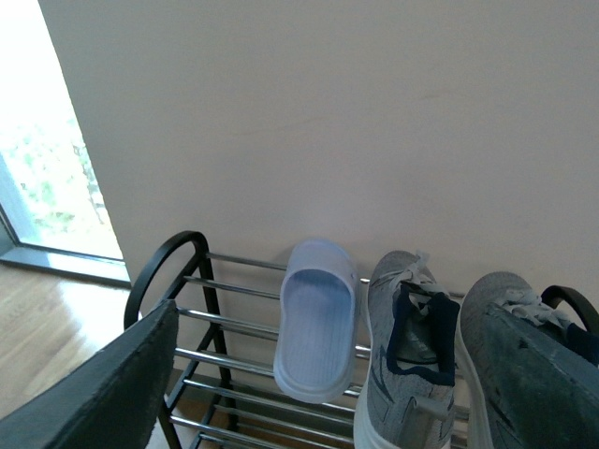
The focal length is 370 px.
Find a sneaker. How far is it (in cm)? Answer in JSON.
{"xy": [404, 411], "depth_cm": 26.7}
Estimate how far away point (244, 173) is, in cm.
52.8
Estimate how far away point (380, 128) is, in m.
0.449
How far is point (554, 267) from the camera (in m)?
0.491
